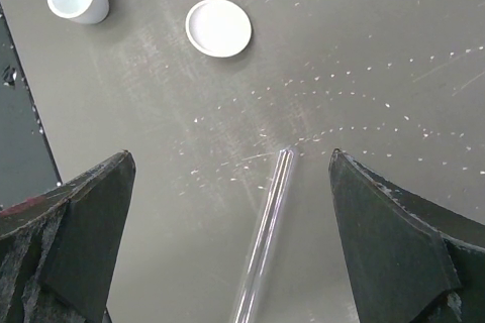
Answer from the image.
The sideways correction needed to align the end effector with the test tube at <263, 247> is 20 millimetres right.
To be level with the test tube at <263, 247>, the gripper must still advance 30 millimetres.
